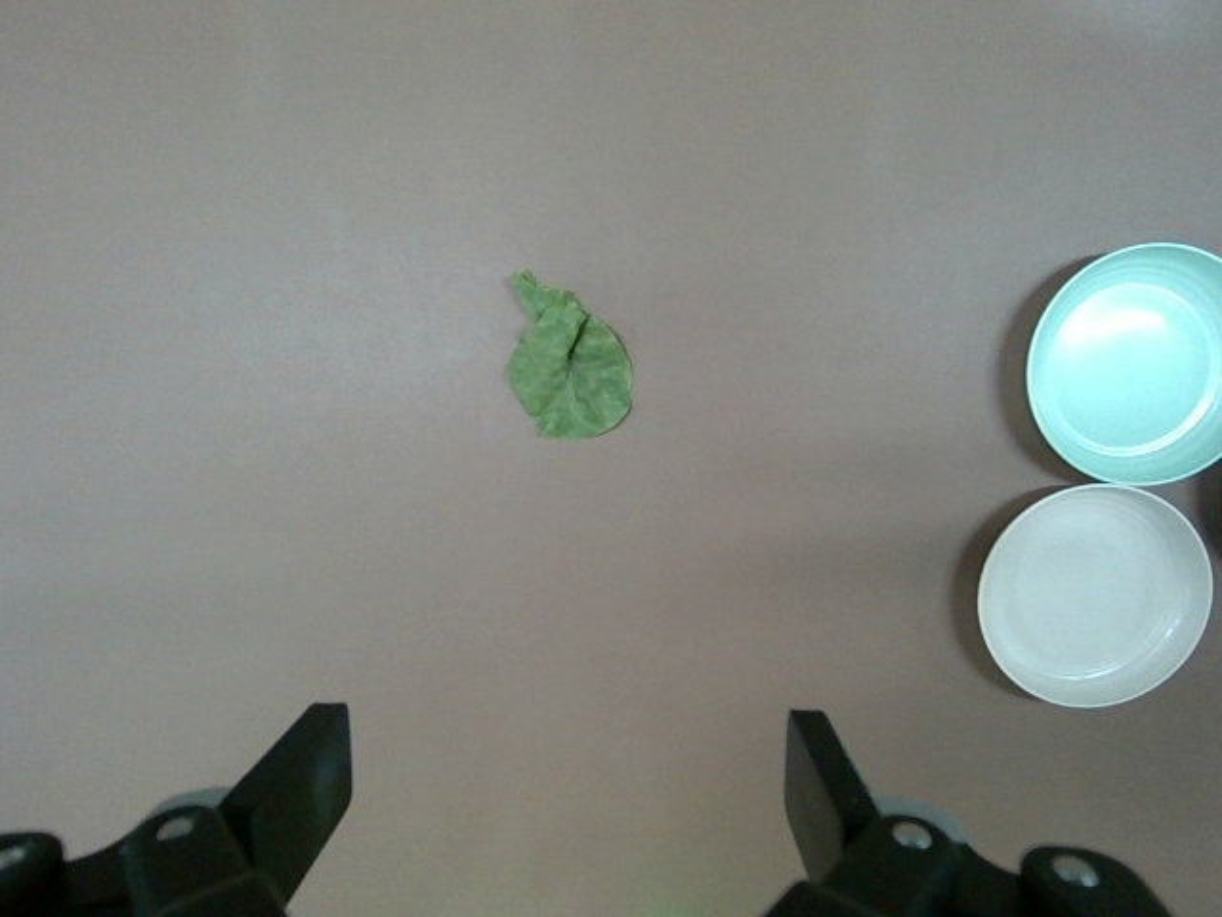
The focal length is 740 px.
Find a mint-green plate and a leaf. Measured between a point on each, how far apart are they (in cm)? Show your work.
Mint-green plate: at (1127, 344), depth ~ 61.9 cm
Leaf: at (569, 367), depth ~ 63.5 cm
Gap in the image plane ~ 47.1 cm
Depth gap = 63.5 - 61.9 = 1.6 cm
Straight-line distance = sqrt(gap in the image plane**2 + depth gap**2) = sqrt(47.1**2 + 1.6**2) = 47.1 cm
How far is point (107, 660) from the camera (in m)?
0.68
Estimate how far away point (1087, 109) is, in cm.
60.3
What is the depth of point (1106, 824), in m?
0.68
